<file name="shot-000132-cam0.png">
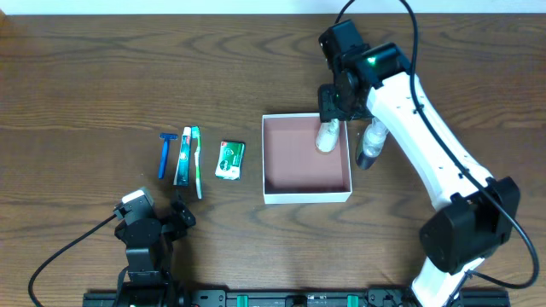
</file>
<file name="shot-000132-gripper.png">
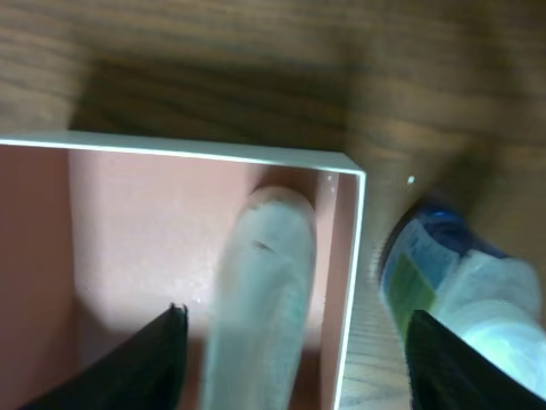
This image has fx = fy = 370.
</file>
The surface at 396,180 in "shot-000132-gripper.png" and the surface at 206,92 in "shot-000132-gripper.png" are 14.0 cm apart.
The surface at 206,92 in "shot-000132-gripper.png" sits 24.5 cm from the camera.
